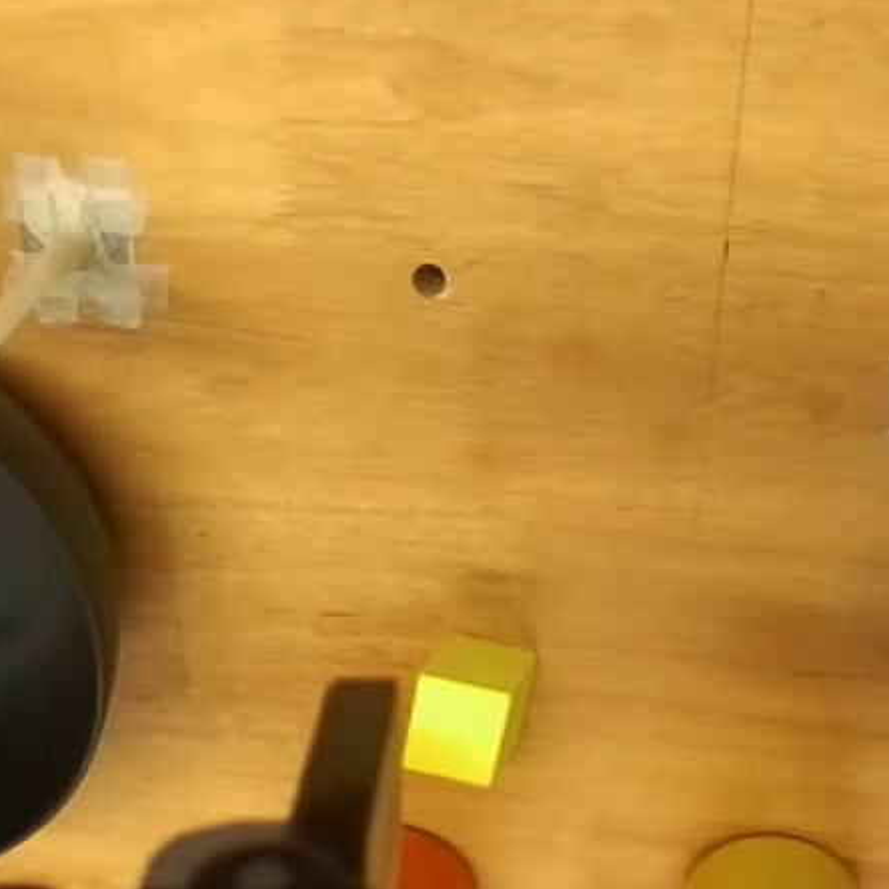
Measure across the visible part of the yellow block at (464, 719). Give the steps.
Real size: about 4.2 cm
Edges: (451, 777), (483, 641)
Size in pixels = sqrt((483 - 451)^2 + (777 - 641)^2) = 140 px
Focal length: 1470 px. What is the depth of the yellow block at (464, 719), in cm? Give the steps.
Depth = focal length * real size / size in pixels = 1470 * 4.2 / 140 = 44.1 cm
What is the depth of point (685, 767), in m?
0.467
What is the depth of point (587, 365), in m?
0.411
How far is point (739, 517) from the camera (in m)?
0.426
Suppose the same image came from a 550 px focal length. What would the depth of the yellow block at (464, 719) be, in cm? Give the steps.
Depth = focal length * real size / size in pixels = 550 * 4.2 / 140 = 16.5 cm
